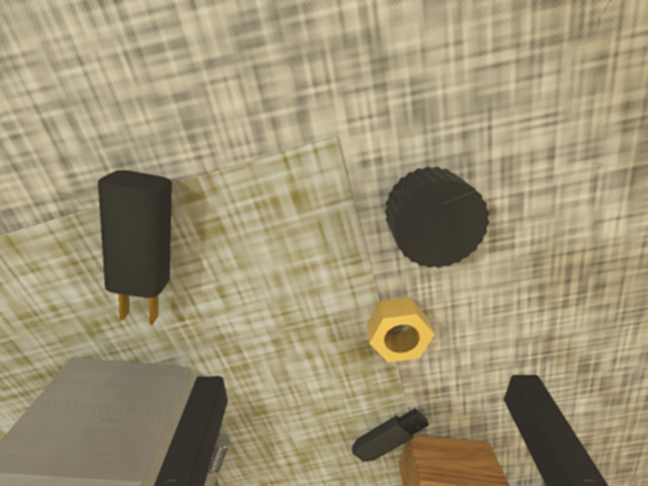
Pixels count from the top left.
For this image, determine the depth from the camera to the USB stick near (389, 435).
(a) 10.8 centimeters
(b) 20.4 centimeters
b

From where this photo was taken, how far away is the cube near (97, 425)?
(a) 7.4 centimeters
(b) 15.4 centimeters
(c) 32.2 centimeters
b

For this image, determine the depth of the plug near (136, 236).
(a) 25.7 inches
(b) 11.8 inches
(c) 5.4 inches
c

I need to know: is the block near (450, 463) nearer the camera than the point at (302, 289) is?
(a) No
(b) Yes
a

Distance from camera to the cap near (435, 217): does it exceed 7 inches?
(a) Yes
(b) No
b

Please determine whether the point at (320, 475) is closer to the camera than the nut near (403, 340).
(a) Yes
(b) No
b

